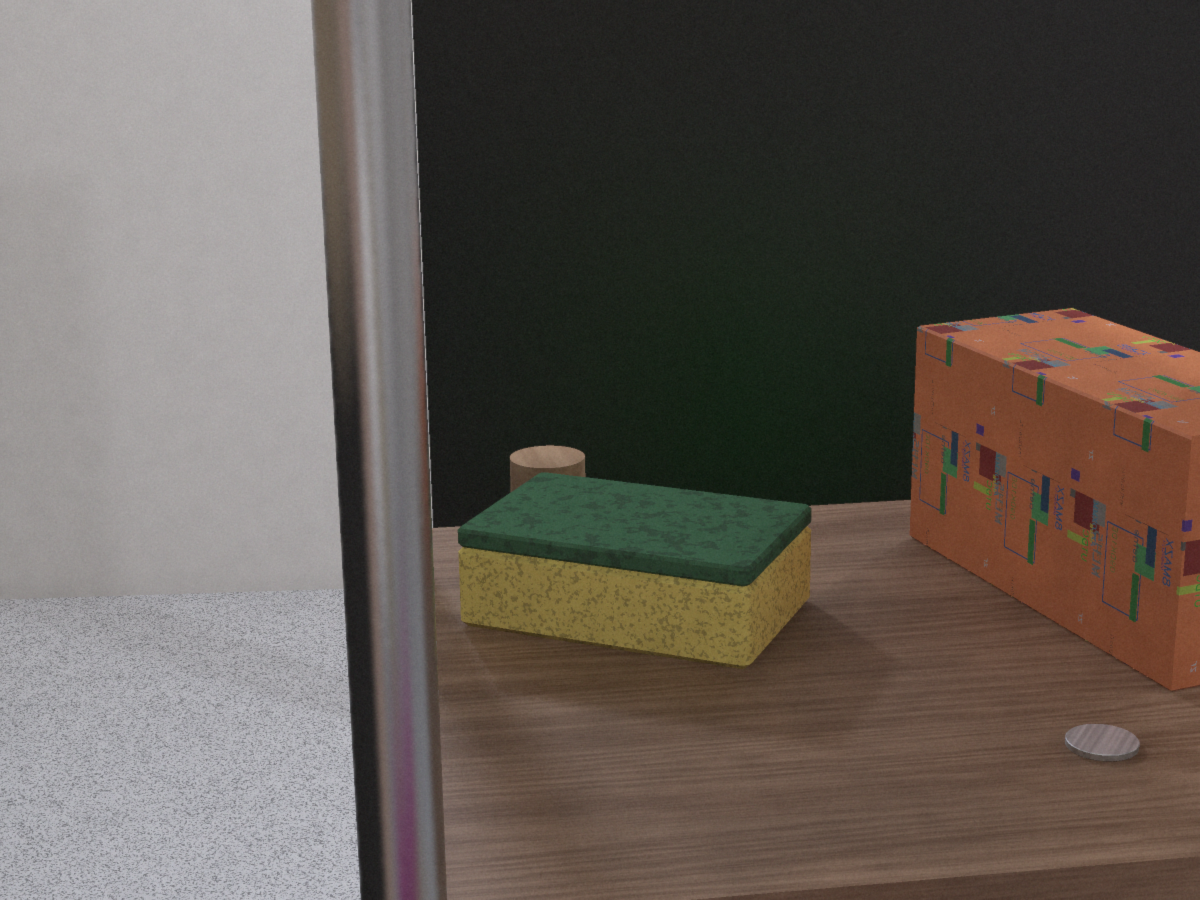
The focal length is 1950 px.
Looking at this photo, what's the depth of the coin seen at <1102, 742>? Tell me briefly.
Roughly 20.3 inches.

Check whether the point at <759, 628> lies at a greater depth than the point at <193, 278>.
No.

whats closer to the camera the point at <270, 594> or the box seen at <1067, 476>
Tell me briefly.
The box seen at <1067, 476>, I think.

